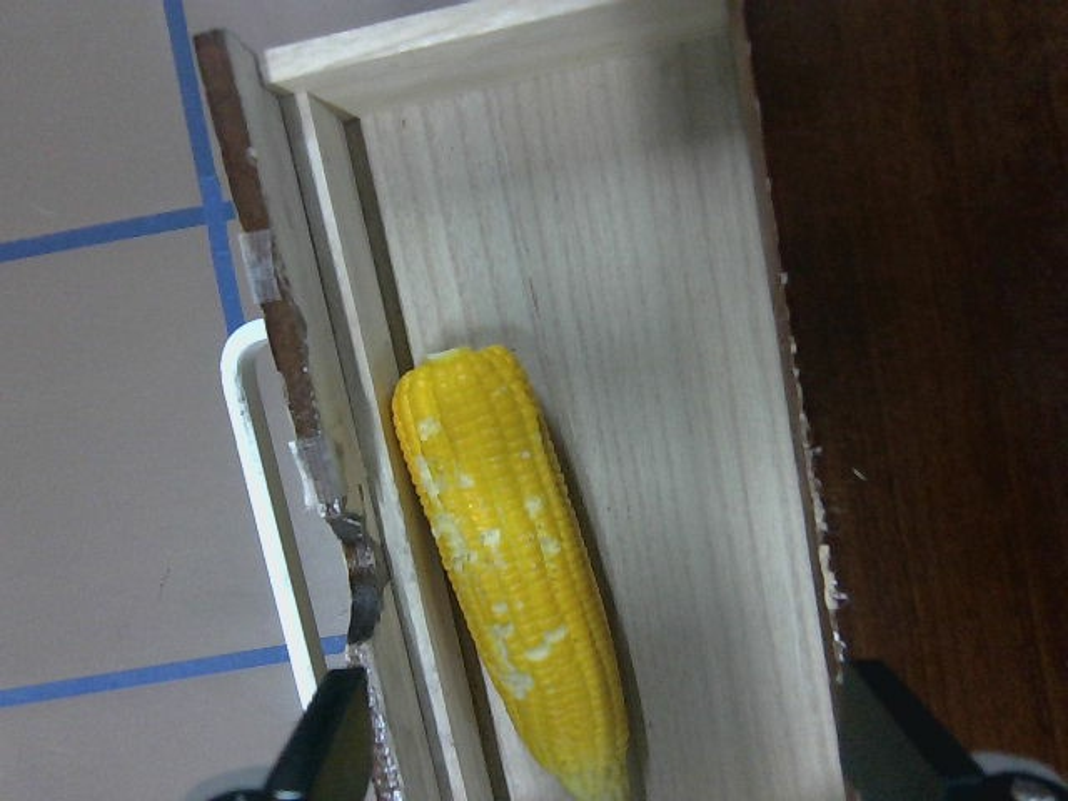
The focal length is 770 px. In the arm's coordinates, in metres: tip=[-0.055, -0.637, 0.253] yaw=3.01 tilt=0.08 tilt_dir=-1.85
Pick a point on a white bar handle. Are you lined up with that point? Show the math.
White bar handle: pixel (246, 341)
Where the gripper would land: (574, 560)
Gap right in the image ~ -0.110 m
Gap up in the image ~ 0.077 m
Image right, in the arm's axes = (cos(yaw), sin(yaw)) = (cos(3.01), sin(3.01)) = (-0.991, 0.131)
Image up, in the arm's axes = (-sin(yaw), cos(yaw)) = (-0.131, -0.991)
Move = gap right * image right + gap up * image up = -0.110 * (-0.991, 0.131) + 0.077 * (-0.131, -0.991) = (0.099, -0.091) m
Target = tip + move = (-0.055, -0.637) + (0.099, -0.091) = (0.044, -0.728) m
Distance to move = sqrt(0.099**2 + (-0.091)**2) = 0.134 m
Lined up (within 0.02 m)? 0.134 >= 0.02, so no
